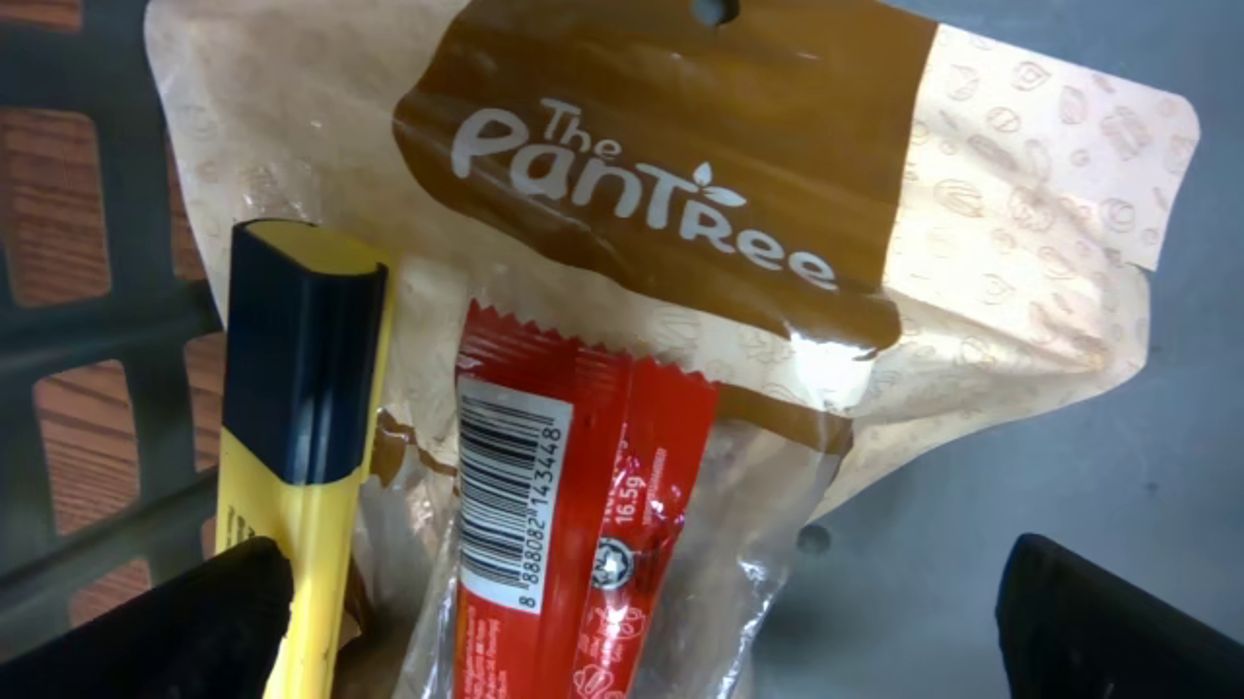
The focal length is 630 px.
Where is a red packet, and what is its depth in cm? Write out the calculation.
Location: (586, 420)
Endpoints: (463, 500), (667, 559)
Size in the image = √((667 - 463)² + (559 - 500)²) = 212 px
Actual size ≈ 2.9 cm
Distance = focal length × actual size / size in the image = 630 × 2.9 / 212 = 8.6 cm
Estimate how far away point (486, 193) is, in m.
0.080
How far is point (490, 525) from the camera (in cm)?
8.7
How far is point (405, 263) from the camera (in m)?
0.090
